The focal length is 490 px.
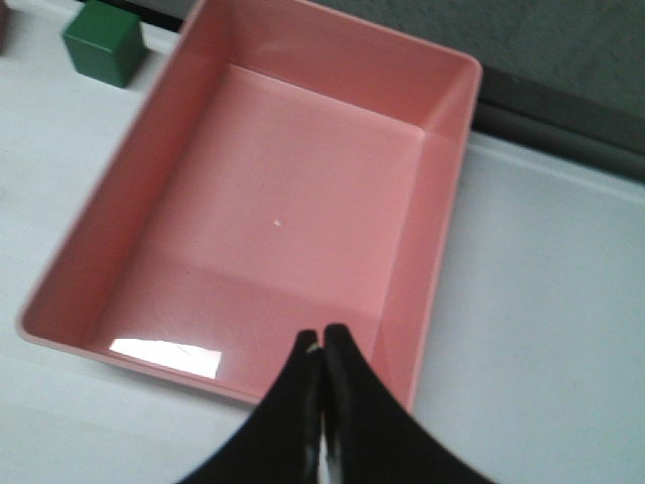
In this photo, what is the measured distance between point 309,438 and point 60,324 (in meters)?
0.31

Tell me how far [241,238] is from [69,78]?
0.22m

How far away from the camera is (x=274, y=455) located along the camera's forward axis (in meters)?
0.07

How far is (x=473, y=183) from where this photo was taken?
499 mm

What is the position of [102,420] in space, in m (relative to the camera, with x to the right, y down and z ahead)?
(-0.156, 0.137, 0.361)

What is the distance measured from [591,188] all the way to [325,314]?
12.58 inches

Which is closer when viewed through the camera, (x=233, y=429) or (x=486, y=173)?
(x=233, y=429)

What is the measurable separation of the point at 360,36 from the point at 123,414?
0.35 meters

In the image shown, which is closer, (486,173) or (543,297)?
(543,297)

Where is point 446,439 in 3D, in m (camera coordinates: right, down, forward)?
(0.103, 0.168, 0.402)

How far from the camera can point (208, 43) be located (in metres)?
0.43

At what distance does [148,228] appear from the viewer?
41.7 centimetres

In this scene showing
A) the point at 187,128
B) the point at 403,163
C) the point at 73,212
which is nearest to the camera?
the point at 73,212

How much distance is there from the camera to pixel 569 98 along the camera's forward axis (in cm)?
44.3

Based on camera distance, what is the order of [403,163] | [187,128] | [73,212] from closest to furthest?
[73,212] → [187,128] → [403,163]

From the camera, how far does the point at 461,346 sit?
1.421ft

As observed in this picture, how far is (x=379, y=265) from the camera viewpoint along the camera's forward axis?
445 mm

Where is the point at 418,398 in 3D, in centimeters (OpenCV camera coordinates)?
(8.2, 13.8, 40.9)

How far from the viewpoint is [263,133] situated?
0.47m

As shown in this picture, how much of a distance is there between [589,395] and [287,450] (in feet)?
1.49

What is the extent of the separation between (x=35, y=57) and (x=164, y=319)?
0.900ft

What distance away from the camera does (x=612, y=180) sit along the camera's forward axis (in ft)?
1.74
